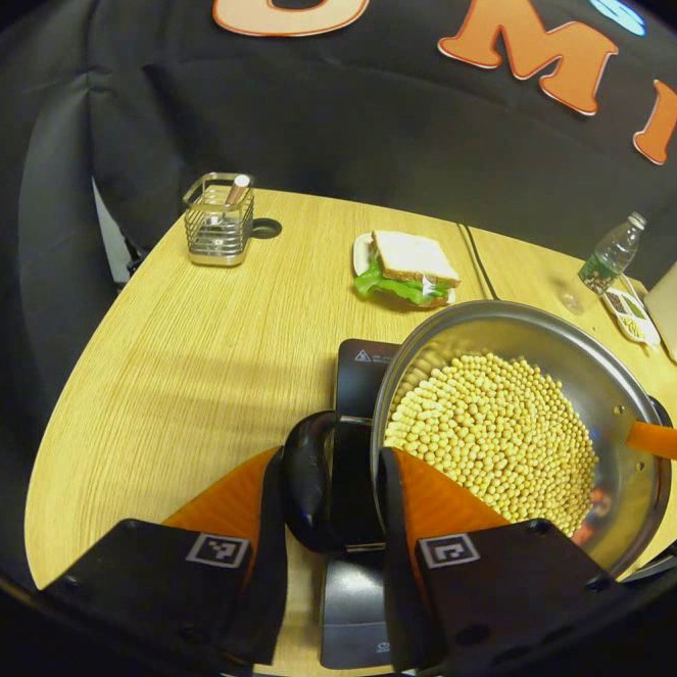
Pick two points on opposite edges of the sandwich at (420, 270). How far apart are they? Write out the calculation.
Real size ≈ 14.5 cm
Endpoints: (354, 259), (459, 278)
Size in pixels = √((459 - 354)² + (278 - 259)²) = 107 px
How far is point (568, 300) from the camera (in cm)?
48.2
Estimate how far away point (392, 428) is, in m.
0.186
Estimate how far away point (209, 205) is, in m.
0.334
